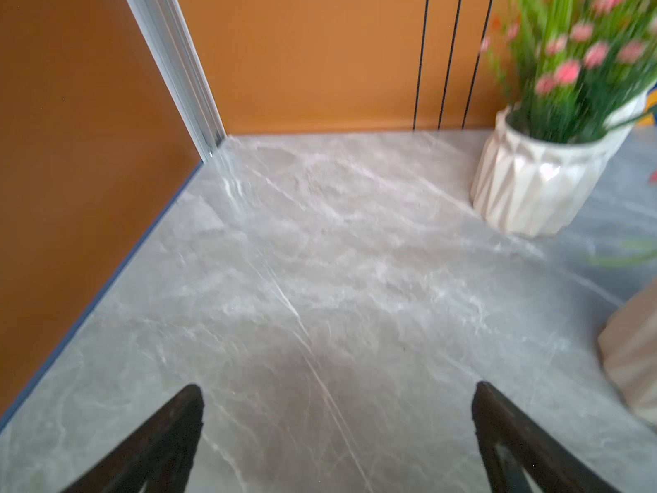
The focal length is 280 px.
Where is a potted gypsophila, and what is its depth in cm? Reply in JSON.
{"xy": [594, 49], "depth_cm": 16.0}
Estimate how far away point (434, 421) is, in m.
0.169
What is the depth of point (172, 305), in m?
0.241
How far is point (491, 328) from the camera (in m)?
0.203
